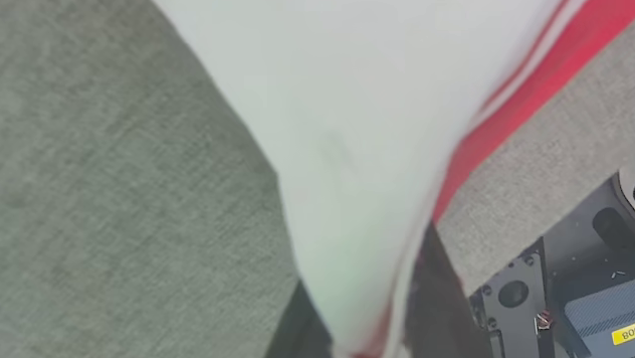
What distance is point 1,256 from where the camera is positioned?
0.395 feet

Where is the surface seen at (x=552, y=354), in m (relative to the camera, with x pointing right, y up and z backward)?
(0.182, -0.137, -0.361)

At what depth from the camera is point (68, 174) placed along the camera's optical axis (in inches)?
4.44

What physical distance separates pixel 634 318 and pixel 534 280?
0.090 metres

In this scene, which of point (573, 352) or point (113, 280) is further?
point (573, 352)

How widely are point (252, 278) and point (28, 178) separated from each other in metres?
0.053

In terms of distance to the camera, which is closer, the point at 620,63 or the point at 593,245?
the point at 620,63

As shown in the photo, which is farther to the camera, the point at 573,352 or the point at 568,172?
the point at 573,352

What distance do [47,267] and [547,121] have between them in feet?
0.405

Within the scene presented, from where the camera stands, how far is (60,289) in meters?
0.126

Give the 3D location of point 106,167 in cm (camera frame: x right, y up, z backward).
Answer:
(-4.4, 0.3, -11.3)

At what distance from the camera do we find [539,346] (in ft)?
1.170

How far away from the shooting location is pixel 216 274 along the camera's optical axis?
0.422 feet

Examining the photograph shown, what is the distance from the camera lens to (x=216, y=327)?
0.136m

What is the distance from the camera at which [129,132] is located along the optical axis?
11.0cm

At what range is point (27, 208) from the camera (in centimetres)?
11.6

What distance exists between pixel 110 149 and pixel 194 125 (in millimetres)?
18

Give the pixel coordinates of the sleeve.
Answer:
(326,70)
